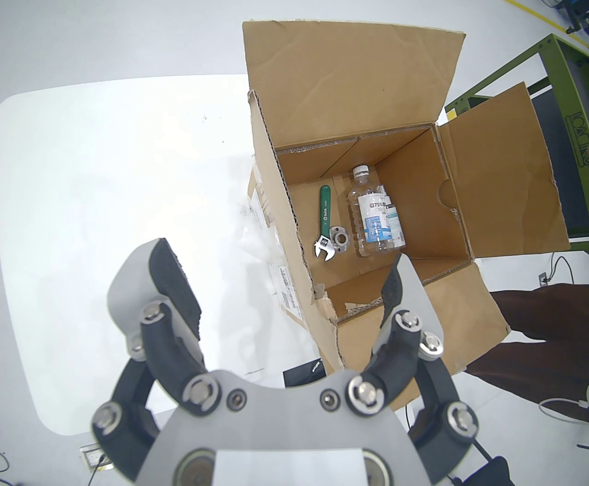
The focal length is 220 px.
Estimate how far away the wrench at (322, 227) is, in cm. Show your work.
Physical size ≈ 14.8 cm
Endpoints: (320, 188), (325, 260)
Size in the image = √((325 − 320)² + (260 − 188)²) = 72 px
Distance = focal length × physical size ÷ size in the image = 220 × 14.8 ÷ 72 = 45.2 cm
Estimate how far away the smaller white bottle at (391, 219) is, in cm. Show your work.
Physical size ≈ 11.4 cm
Endpoints: (385, 195), (400, 248)
Size in the image = √((400 − 385)² + (248 − 195)²) = 55 px
Distance = focal length × physical size ÷ size in the image = 220 × 11.4 ÷ 55 = 45.6 cm
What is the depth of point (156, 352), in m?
0.067
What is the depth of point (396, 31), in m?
0.232
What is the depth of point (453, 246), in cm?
37.4
